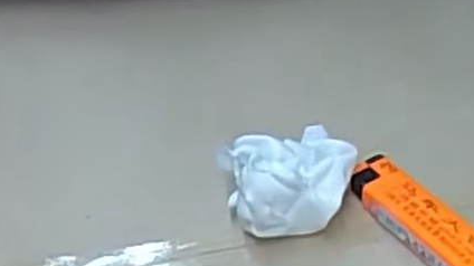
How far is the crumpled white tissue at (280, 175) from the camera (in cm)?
36.6
